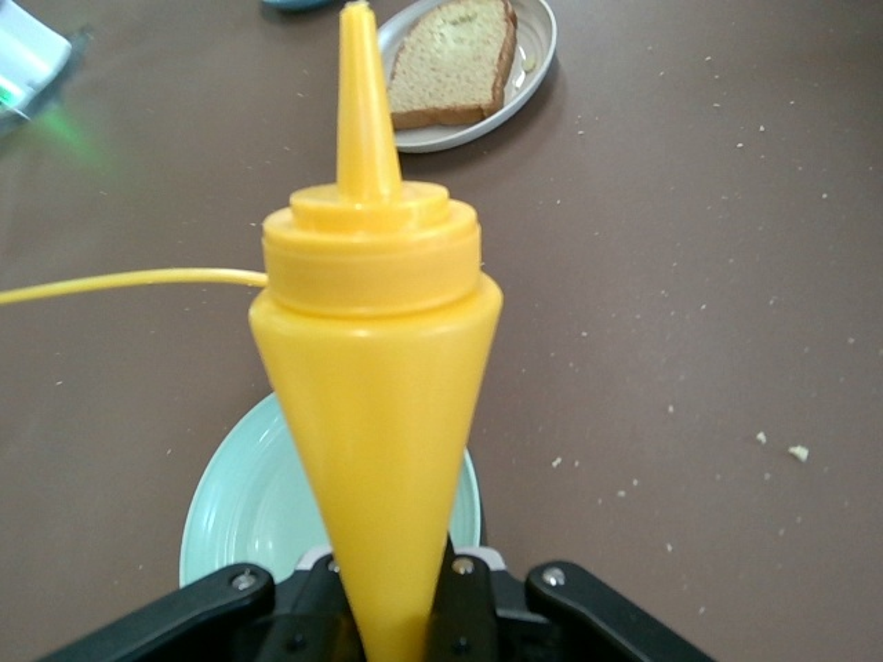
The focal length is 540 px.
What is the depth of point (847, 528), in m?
0.25
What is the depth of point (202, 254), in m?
0.50
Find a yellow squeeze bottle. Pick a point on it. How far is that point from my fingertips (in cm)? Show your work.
Where the fingertips would meet: at (409, 527), depth ≈ 16.4 cm
Yellow squeeze bottle: at (375, 313), depth ≈ 8.3 cm
Ahead = object depth - fingertip depth = 8.3 - 16.4 = -8.1 cm
Right of the fingertips ≈ 0.0 cm
Down from the fingertips ≈ -6.3 cm
Distance = √(ahead² + right² + down²) = √((-8.1)² + 0.0² + (-6.3)²) = 10.3 cm
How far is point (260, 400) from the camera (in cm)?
40.3
